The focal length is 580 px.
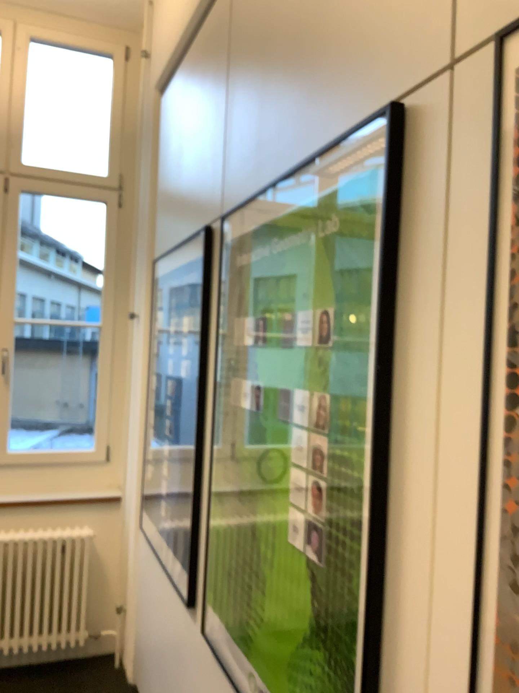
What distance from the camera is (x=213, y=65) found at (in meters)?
2.09

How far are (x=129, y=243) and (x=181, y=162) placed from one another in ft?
3.05

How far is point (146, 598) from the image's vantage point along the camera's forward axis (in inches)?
105

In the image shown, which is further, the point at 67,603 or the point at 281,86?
the point at 67,603

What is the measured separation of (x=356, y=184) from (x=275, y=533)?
0.78 metres

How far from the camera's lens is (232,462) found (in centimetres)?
162

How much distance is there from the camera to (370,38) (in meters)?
1.09

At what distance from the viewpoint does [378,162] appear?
101cm

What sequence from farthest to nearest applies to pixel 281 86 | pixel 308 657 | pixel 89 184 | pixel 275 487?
1. pixel 89 184
2. pixel 281 86
3. pixel 275 487
4. pixel 308 657

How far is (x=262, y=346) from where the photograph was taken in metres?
1.45

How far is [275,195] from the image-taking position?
1.43m

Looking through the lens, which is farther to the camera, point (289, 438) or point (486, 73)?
point (289, 438)

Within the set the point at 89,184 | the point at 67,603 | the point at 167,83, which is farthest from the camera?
the point at 89,184

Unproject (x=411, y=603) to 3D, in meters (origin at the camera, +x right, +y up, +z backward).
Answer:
(0.23, -0.40, -0.89)

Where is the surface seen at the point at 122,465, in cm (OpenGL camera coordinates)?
(-78, -72, -334)

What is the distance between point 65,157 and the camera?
16.1 ft

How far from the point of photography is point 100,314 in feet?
11.7

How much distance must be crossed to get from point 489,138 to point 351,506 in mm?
639

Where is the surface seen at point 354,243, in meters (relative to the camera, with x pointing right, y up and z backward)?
(0.17, 0.17, -1.07)

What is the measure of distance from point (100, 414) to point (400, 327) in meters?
2.84

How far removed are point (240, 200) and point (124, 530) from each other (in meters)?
2.07

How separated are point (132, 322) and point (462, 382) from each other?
2.28 m

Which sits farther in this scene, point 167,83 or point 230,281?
point 167,83
